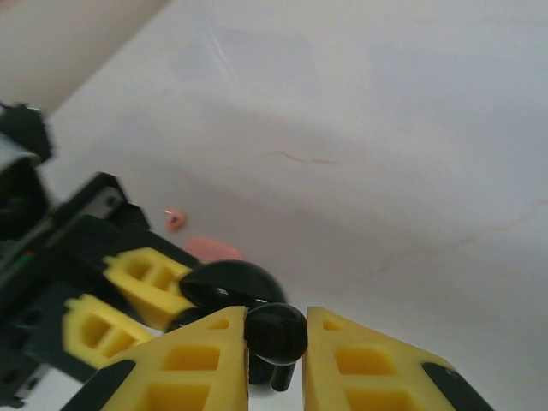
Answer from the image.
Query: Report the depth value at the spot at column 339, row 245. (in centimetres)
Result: 26.7
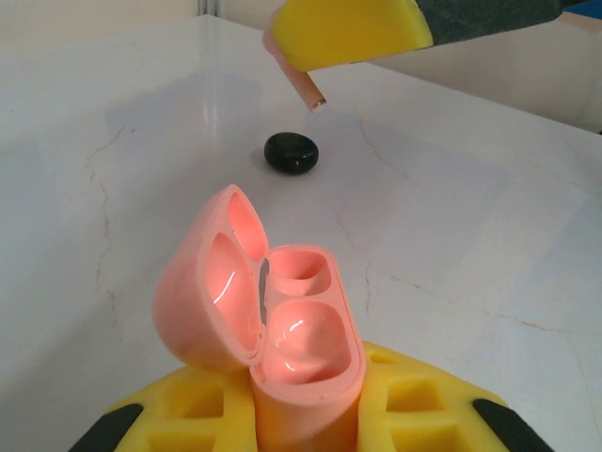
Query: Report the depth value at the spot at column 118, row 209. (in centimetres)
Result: 26.2
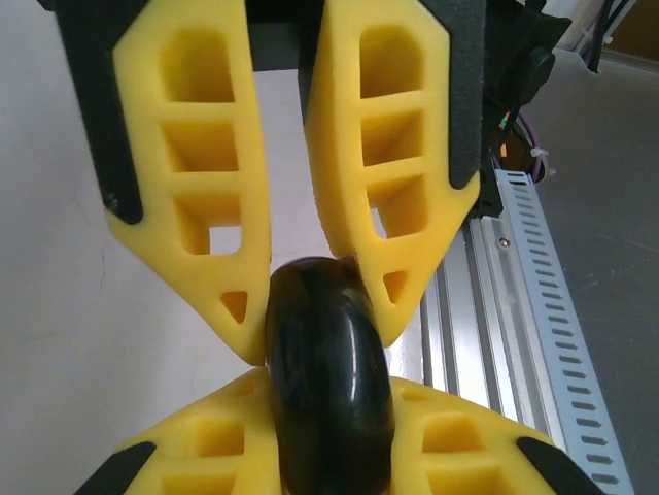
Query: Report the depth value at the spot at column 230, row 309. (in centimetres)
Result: 7.1
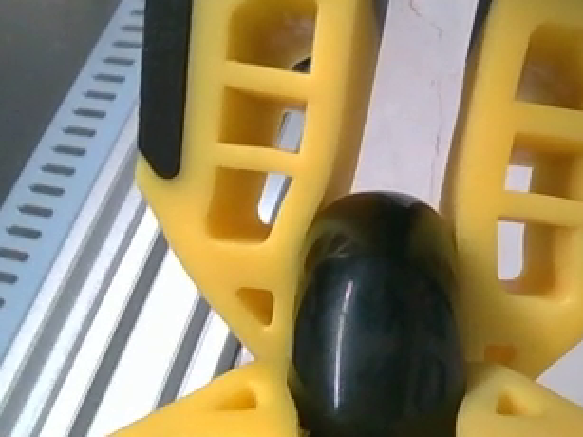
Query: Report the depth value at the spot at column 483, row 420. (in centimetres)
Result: 7.7
